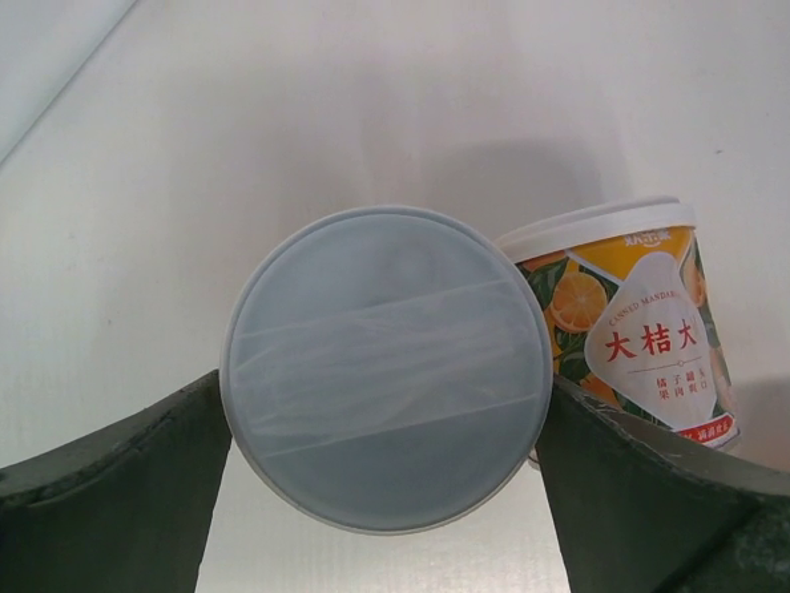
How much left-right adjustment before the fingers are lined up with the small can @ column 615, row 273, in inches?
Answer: right 2.5 inches
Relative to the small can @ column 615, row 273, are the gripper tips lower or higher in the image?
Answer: lower
